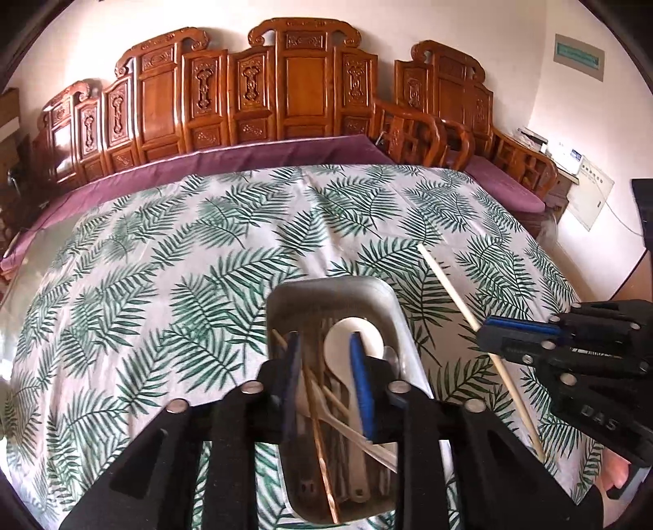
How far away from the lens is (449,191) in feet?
1.723

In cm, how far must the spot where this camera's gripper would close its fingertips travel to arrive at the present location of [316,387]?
9.5

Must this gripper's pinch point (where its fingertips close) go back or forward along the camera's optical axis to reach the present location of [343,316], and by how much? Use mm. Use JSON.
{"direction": "forward", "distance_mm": 128}

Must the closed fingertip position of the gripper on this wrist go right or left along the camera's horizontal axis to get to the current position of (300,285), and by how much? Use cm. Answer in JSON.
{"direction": "left", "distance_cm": 2.5}

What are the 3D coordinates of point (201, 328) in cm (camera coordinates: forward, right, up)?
(25.3, -14.0, -5.7)

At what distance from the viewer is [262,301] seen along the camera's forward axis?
28.3 centimetres

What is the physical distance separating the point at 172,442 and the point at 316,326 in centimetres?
19.9

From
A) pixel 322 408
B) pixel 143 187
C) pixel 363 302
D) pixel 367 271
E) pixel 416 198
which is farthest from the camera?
pixel 143 187

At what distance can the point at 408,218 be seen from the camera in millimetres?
422

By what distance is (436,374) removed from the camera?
0.233 meters

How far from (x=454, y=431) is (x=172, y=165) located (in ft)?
3.776

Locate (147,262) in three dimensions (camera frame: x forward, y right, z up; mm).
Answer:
(314, -274, 23)

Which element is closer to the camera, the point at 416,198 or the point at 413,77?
the point at 416,198

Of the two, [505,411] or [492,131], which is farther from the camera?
[492,131]

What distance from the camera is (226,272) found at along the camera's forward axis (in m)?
0.310

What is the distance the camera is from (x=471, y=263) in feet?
1.158

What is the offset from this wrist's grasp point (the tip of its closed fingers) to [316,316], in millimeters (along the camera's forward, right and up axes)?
(123, -10, -5)

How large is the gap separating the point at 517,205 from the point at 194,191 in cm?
116.0

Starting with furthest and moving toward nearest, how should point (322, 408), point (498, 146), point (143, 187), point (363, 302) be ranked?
point (498, 146) → point (143, 187) → point (363, 302) → point (322, 408)

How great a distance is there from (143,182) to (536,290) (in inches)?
47.90

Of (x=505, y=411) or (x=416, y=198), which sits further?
(x=416, y=198)

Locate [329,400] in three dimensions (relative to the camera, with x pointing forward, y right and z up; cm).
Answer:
(19.8, 0.3, -10.6)

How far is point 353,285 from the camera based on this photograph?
0.250 m

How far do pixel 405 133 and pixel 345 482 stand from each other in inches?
38.77

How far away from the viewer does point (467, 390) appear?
0.718 ft

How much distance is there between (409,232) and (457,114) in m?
1.238

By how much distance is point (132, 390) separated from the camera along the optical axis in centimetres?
18.9
